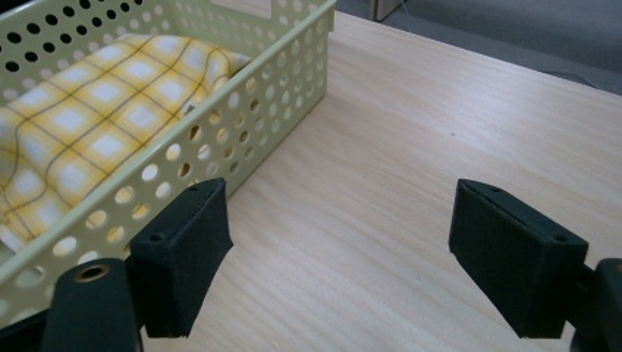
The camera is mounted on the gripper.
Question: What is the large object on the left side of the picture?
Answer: A plastic basket with holes

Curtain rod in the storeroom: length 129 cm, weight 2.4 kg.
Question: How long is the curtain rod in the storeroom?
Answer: The curtain rod in the storeroom is 129 cm long.

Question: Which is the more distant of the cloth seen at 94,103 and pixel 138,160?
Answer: the cloth seen at 94,103

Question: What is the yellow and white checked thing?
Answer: A piece of cloth

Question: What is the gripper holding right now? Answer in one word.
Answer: Nothing

